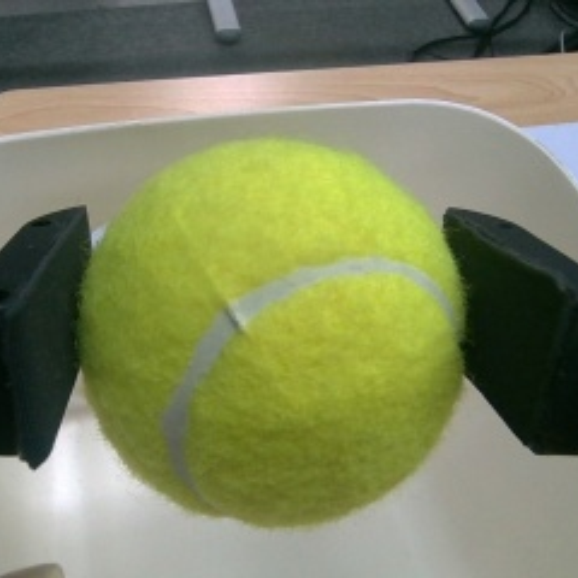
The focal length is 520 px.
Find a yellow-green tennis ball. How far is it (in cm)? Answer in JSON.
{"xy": [270, 321], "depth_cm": 5.9}
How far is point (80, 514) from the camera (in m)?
0.217
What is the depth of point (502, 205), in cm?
15.7
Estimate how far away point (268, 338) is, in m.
0.060
